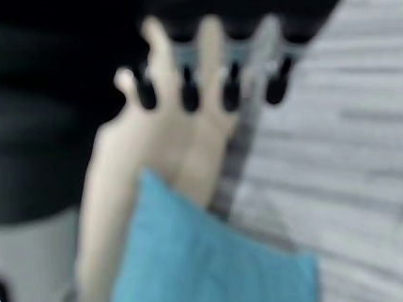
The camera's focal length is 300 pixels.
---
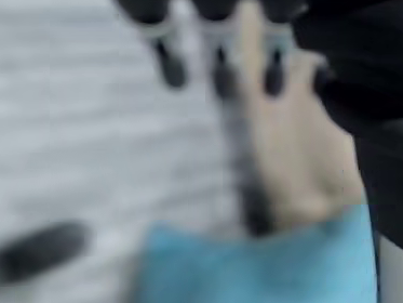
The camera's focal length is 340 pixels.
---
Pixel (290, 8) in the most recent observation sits 10.3 cm from the camera.
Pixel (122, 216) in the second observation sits 60.5 cm from the camera.
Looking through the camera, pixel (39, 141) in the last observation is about 61.3 cm away.
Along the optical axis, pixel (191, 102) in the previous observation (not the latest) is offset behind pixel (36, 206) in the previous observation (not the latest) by 7.8 cm.
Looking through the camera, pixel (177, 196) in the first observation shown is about 46.0 cm away.
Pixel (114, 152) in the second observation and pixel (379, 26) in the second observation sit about 60.0 cm from each other.
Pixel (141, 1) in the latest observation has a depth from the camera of 10.3 cm.
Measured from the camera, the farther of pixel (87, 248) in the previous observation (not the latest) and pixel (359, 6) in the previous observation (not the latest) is pixel (359, 6) in the previous observation (not the latest).
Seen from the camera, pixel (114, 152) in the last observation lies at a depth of 63.2 cm.
